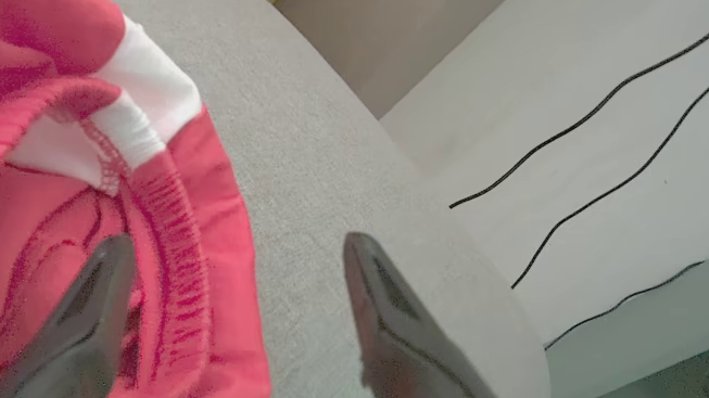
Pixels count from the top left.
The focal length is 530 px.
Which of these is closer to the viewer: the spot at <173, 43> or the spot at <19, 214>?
the spot at <19, 214>
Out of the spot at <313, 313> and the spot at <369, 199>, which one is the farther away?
the spot at <369, 199>
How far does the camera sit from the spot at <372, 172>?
about 42.7 cm
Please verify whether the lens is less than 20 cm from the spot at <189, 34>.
nope
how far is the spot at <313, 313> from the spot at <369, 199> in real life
about 14.9 cm
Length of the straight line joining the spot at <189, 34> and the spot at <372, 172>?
about 17.3 cm
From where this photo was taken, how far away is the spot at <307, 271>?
about 27.8 cm
